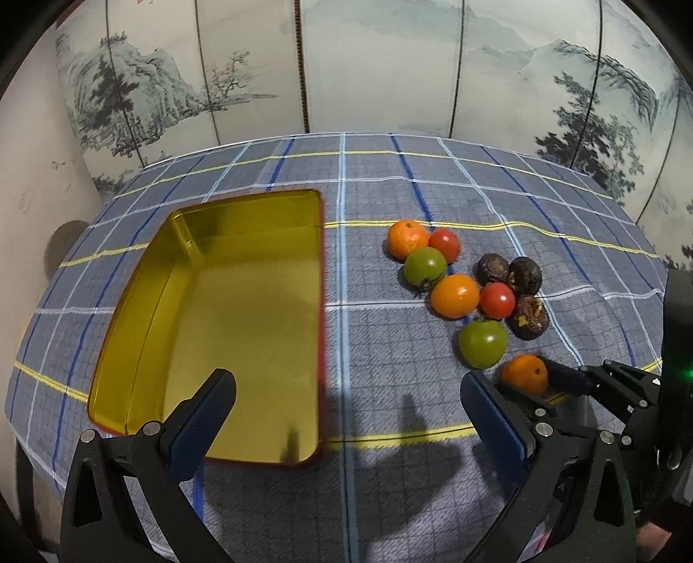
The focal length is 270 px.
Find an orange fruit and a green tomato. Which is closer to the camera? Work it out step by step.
Orange fruit: pixel (455, 294), depth ≈ 19.1 cm
Green tomato: pixel (482, 341), depth ≈ 16.4 cm
Depths: 16.4 < 19.1
Closer: green tomato
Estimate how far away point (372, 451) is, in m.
0.147
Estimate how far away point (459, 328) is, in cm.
20.1
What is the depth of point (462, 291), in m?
0.190
